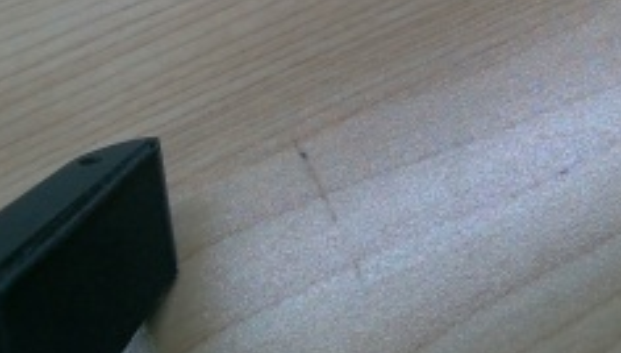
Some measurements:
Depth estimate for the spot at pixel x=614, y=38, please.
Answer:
0.109 m
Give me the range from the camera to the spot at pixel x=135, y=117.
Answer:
0.118 m
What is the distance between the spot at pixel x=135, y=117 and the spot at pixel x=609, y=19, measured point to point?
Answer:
0.099 m
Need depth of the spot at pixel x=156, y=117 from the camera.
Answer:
0.117 m
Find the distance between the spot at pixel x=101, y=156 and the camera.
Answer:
0.084 m
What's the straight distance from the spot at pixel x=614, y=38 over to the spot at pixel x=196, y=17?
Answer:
0.088 m
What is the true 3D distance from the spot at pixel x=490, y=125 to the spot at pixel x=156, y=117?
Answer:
0.065 m
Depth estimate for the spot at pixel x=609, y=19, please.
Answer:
0.111 m
